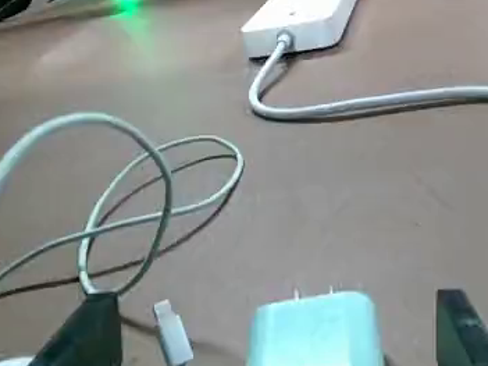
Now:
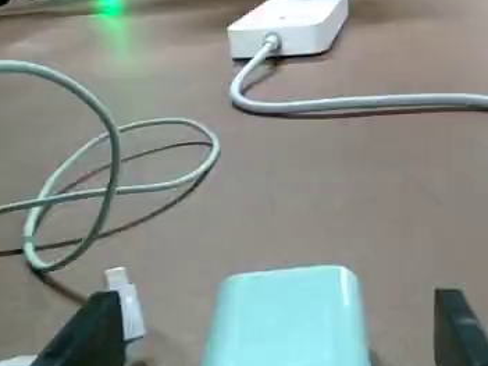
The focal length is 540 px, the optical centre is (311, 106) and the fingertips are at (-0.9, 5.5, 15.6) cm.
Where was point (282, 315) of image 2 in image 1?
[307, 345]
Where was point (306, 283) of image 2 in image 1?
[326, 310]
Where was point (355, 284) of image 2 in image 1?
[370, 308]
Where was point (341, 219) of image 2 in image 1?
[358, 231]
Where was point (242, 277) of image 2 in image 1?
[271, 307]
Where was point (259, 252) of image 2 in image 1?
[286, 271]
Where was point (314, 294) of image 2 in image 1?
[334, 322]
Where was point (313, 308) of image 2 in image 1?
[333, 336]
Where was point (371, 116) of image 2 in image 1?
[384, 115]
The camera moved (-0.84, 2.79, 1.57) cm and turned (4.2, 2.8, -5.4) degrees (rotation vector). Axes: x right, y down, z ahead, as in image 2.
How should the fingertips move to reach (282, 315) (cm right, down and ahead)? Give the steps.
In image 1: (307, 345)
Lens distortion: small
With the camera's turn undone = (307, 345) rotated by (-4.2, -2.8, 5.4) degrees = (255, 392)
Disparity in y = 392 - 315 = 77 px
Pixels from centre = 392 - 106 = 286 px
Depth = (focal length * move down - pixels from centre * move ahead) / disparity = (540 * 2.79 - 286 * 1.57) / 77 = (1506.6 - 449.02) / 77 = 1057.58 / 77 = 13.7 cm
Right of the camera = (x - centre x) * depth / focal length = (282 - 311) * 13.7 / 540 = -0.7 cm
Down from the camera = (y - centre y) * depth / focal length = (315 - 106) * 13.7 / 540 = 5.3 cm
From the fingertips = (right, down, depth) - fingertips = (-0.7, 5.3, 13.7) - (-0.9, 5.5, 15.6) = (0.2, -0.2, -1.9) cm
Would the fingertips close on that exact spot? yes
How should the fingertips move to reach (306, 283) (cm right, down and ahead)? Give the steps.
In image 1: (326, 310)
Lens distortion: small
With the camera's turn undone = (326, 310) rotated by (-4.2, -2.8, 5.4) degrees = (278, 356)
Disparity in y = 356 - 283 = 73 px
Pixels from centre = 356 - 106 = 250 px
Depth = (focal length * move down - pixels from centre * move ahead) / disparity = (540 * 2.79 - 250 * 1.57) / 73 = (1506.6 - 392.5) / 73 = 1114.1 / 73 = 15.3 cm
Right of the camera = (x - centre x) * depth / focal length = (306 - 311) * 15.3 / 540 = -0.1 cm
Down from the camera = (y - centre y) * depth / focal length = (283 - 106) * 15.3 / 540 = 5.0 cm
From the fingertips = (right, down, depth) - fingertips = (-0.1, 5.0, 15.3) - (-0.9, 5.5, 15.6) = (0.8, -0.5, -0.3) cm
Would the fingertips close on that exact spot? yes
